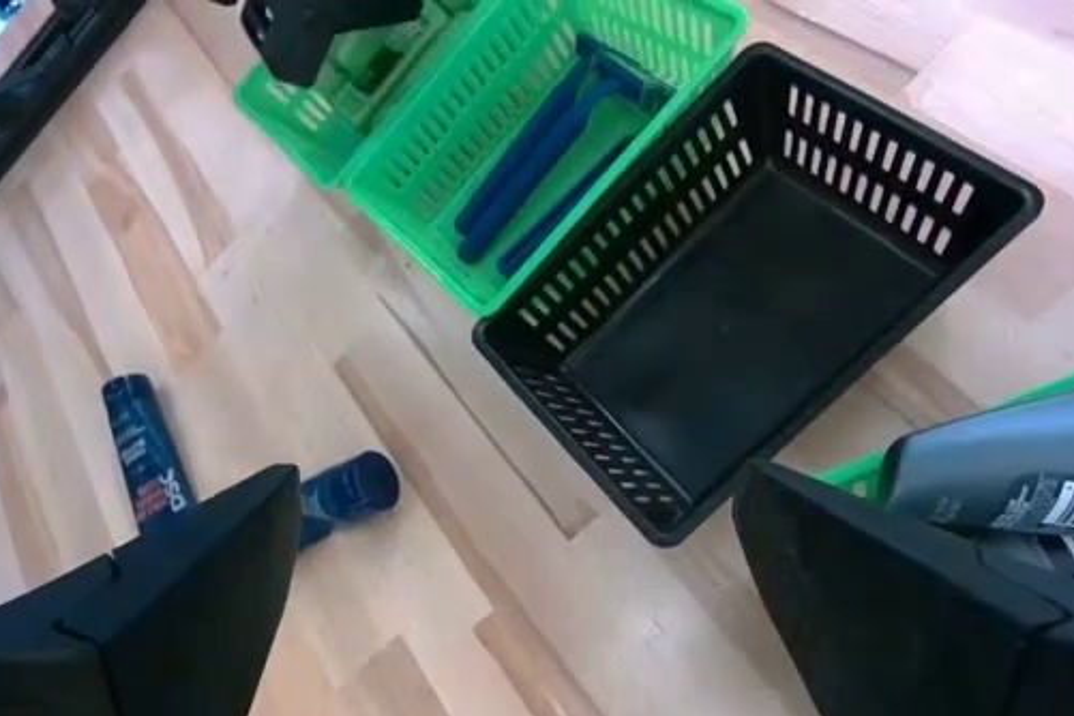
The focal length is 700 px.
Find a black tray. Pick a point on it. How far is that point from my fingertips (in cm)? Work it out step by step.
Where the fingertips would meet: at (533, 501), depth: about 10.9 cm
Black tray: at (794, 279), depth: about 27.6 cm
Ahead = object depth - fingertip depth = 27.6 - 10.9 = 16.7 cm
Right of the fingertips: about 12.0 cm
Down from the fingertips: about -5.9 cm
Distance = sqrt(ahead^2 + right^2 + down^2) = sqrt(16.7^2 + 12.0^2 + (-5.9)^2) = 21.4 cm
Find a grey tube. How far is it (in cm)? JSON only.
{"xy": [1042, 476], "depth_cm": 16.3}
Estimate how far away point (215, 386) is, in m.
0.414
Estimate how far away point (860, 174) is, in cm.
25.4
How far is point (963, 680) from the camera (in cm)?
6.6
